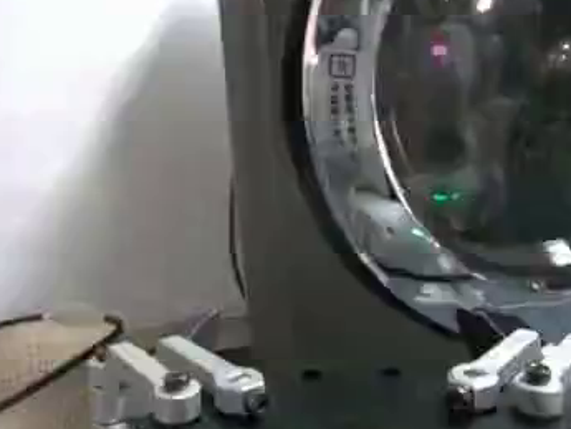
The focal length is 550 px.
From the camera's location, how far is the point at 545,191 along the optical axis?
57.8cm

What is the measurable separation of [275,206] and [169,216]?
3.096 feet

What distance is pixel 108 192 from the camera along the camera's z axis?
56.08 inches

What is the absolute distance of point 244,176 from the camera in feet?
1.86

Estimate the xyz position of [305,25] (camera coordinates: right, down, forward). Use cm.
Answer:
(1.9, -17.2, 49.0)

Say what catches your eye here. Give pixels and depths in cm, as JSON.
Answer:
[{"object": "door", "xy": [550, 81], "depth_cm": 56.9}]

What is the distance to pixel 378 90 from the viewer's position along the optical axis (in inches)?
19.71

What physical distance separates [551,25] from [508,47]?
0.179 feet

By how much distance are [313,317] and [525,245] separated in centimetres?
24.3

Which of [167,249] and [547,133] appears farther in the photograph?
[167,249]

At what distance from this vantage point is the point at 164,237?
1466mm

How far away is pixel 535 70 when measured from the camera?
56.6 cm

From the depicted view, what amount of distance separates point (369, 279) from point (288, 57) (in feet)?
0.75

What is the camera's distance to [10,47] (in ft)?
4.38

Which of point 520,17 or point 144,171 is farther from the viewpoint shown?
point 144,171

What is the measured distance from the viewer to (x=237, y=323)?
5.003ft

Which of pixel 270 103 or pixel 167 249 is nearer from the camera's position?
pixel 270 103

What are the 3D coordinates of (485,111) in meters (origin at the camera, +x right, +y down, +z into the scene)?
(0.214, -0.109, 0.566)
